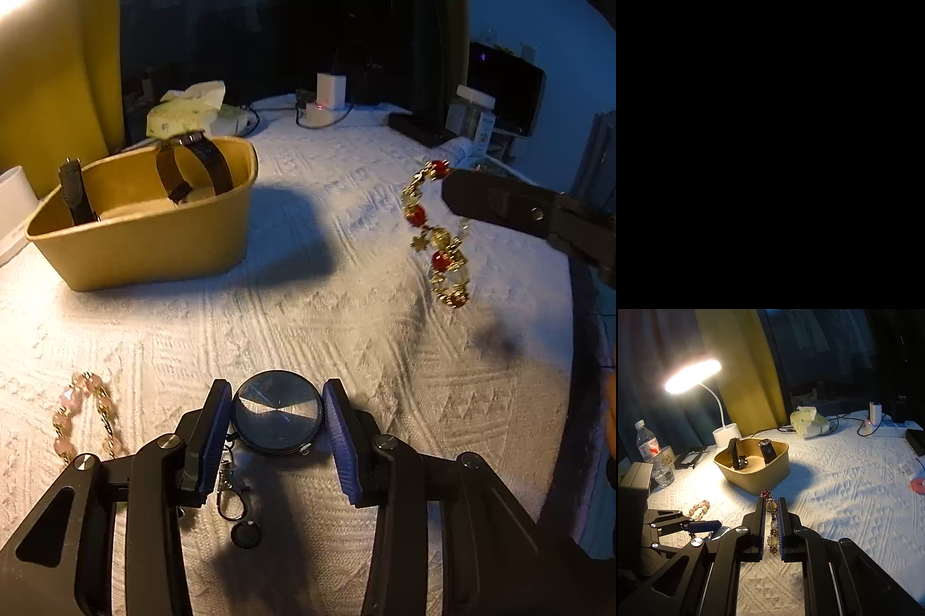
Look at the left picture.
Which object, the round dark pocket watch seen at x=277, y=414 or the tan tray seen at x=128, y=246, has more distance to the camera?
tan tray
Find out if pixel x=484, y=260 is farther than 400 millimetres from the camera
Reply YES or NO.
NO
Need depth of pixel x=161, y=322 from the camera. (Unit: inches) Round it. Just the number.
6
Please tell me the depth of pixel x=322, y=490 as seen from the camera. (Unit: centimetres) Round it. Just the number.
10
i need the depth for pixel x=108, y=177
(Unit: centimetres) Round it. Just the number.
19
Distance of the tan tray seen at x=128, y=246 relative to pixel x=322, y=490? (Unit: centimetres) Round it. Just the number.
16
